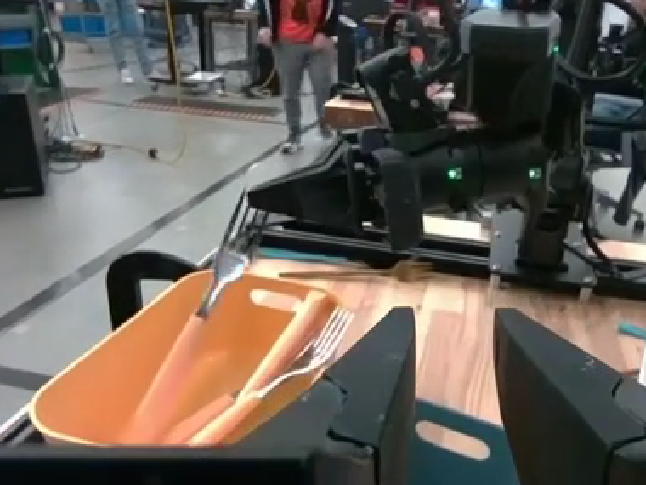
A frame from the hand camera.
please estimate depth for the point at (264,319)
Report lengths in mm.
Roughly 492 mm
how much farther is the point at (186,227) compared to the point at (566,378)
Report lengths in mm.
Roughly 2912 mm
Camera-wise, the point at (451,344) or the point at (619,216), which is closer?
The point at (451,344)
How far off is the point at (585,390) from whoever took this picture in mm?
Roughly 66 mm
